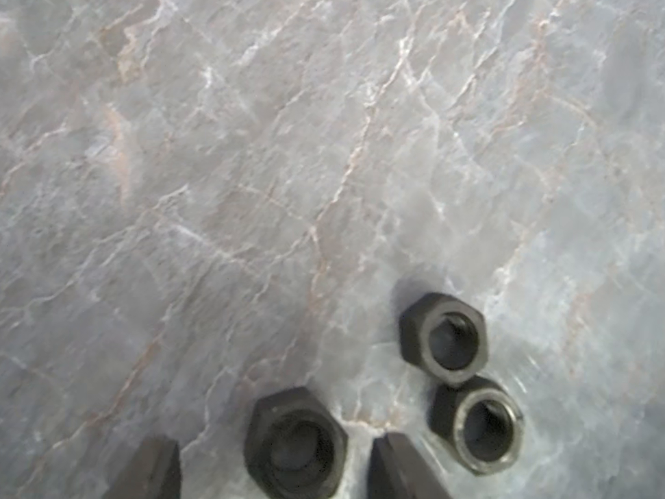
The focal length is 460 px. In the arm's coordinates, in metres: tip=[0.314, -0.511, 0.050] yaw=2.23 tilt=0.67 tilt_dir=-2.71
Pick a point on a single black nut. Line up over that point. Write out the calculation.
Single black nut: pixel (296, 449)
Spot straight below the gripper: (252, 424)
Offset right in the picture ≈ 0.013 m
Offset up in the picture ≈ -0.008 m
Picture right, in the arm's axes = (cos(yaw), sin(yaw)) = (cos(2.23), sin(2.23)) = (-0.612, 0.790)
Picture up, in the arm's axes = (-sin(yaw), cos(yaw)) = (-0.790, -0.612)
Move = offset right · picture right + offset up · picture up = 0.013 · (-0.612, 0.790) + (-0.008) · (-0.790, -0.612) = (-0.002, 0.015) m
Goal = tip + move = (0.314, -0.511) + (-0.002, 0.015) = (0.312, -0.496) m
Distance to move = √((-0.002)² + 0.015²) = 0.015 m
Lined up already (within 0.02 m)? 0.015 < 0.02, so yes
